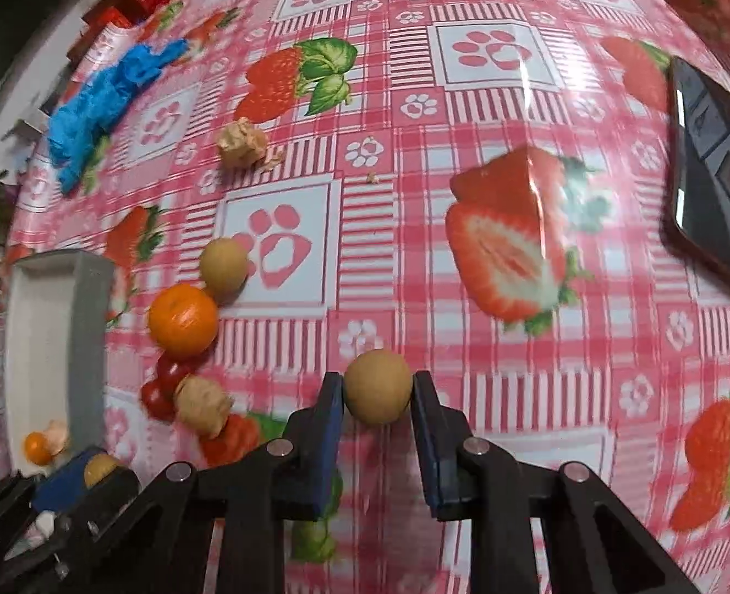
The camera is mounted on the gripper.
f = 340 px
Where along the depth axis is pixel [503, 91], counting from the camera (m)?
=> Roughly 0.15m.
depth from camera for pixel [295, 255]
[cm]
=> It's 16cm away.
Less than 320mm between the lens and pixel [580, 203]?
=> yes
